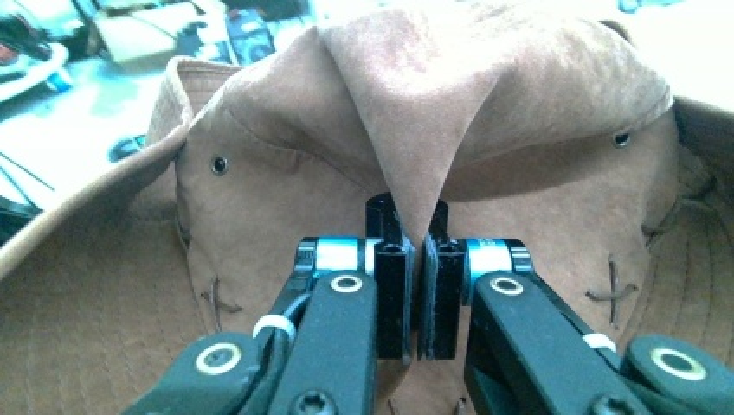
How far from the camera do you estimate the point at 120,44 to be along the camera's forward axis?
6.455 ft

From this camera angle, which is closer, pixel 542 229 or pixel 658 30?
pixel 542 229

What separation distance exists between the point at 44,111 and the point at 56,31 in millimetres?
750

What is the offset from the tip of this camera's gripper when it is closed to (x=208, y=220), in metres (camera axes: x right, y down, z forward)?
(-0.078, 0.000, 0.048)

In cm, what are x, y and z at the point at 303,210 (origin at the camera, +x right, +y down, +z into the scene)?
(-2.4, 0.2, 14.8)

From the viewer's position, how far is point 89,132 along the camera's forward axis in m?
1.683

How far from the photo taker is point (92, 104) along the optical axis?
1.889 metres

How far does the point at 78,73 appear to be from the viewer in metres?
2.220

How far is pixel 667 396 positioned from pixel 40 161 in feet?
6.696

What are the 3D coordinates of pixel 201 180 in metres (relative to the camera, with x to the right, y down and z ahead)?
(-0.070, -0.011, 0.160)

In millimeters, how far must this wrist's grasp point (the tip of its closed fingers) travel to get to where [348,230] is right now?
33

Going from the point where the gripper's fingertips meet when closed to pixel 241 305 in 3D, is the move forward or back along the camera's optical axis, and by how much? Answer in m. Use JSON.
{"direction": "forward", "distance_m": 0.045}

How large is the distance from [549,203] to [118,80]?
8.244ft

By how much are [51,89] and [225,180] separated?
2.645 metres

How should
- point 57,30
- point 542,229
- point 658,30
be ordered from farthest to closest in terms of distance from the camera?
1. point 57,30
2. point 658,30
3. point 542,229

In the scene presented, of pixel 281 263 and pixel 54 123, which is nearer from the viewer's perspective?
pixel 281 263

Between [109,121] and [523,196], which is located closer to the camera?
[523,196]

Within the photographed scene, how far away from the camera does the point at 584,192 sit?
154 mm

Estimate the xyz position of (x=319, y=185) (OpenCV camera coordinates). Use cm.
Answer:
(-1.8, -0.8, 14.4)

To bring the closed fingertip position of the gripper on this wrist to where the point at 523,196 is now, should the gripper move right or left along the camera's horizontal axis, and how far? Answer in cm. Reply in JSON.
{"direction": "right", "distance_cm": 5.2}

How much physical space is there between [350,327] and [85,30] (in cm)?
302.1

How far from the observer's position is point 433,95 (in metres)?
0.088

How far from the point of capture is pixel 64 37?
226.0cm

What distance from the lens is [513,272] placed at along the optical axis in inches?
3.20

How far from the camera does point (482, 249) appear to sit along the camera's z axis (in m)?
0.084

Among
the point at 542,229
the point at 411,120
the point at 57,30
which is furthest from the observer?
the point at 57,30
